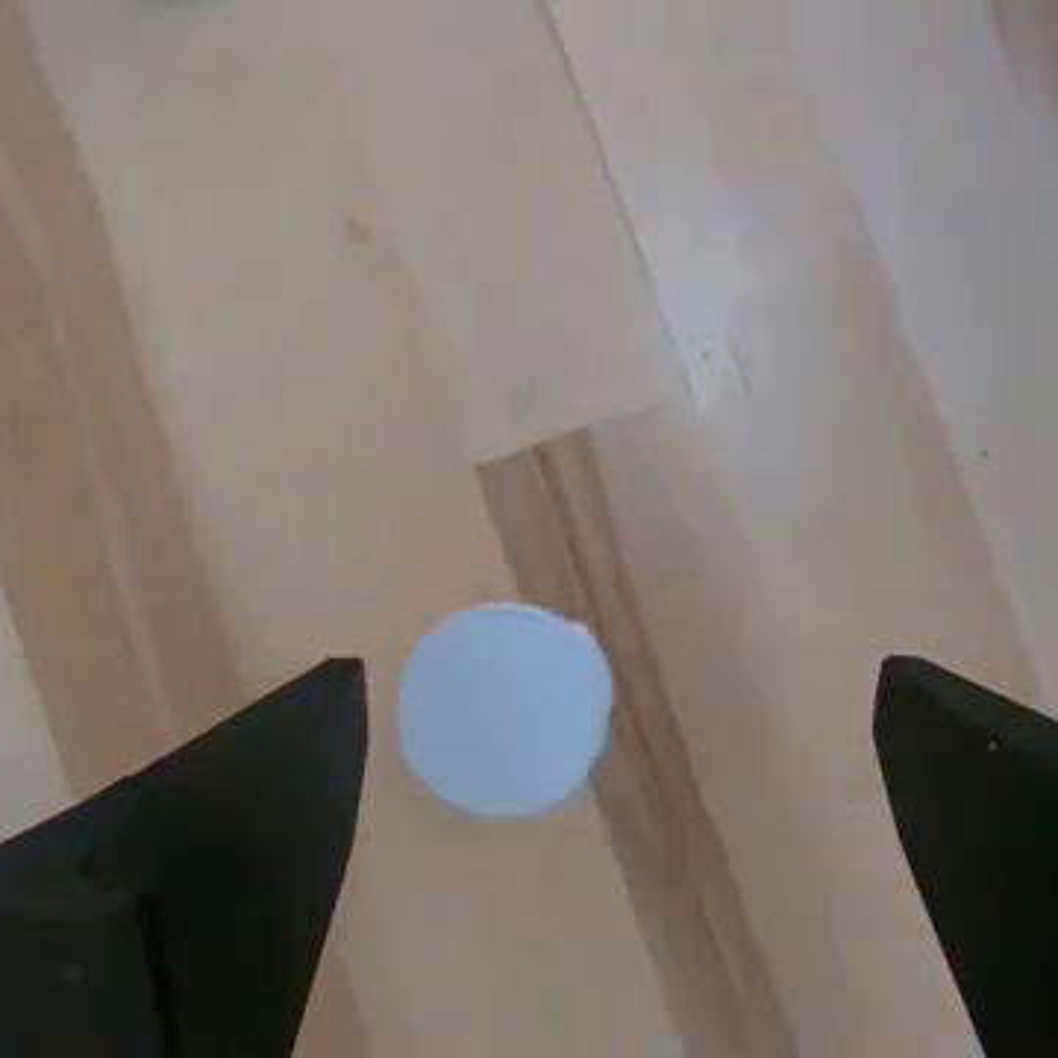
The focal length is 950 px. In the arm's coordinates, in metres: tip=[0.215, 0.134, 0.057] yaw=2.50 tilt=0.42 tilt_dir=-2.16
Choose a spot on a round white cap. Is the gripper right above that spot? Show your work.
Round white cap: pixel (504, 706)
Spot straight below the gripper: (619, 686)
Error right in the image ≈ -0.015 m
Error up in the image ≈ -0.002 m
Image right, in the arm's axes = (cos(yaw), sin(yaw)) = (cos(2.50), sin(2.50)) = (-0.801, 0.598)
Image up, in the arm's axes = (-sin(yaw), cos(yaw)) = (-0.598, -0.801)
Move = error right × image right + error up × image up = -0.015 × (-0.801, 0.598) + (-0.002) × (-0.598, -0.801) = (0.013, -0.007) m
New position = tip + move = (0.215, 0.134) + (0.013, -0.007) = (0.228, 0.127) m
Length of the move = √(0.013² + (-0.007)²) = 0.015 m
Lined up (within 0.02 m)? 0.015 < 0.02, so yes
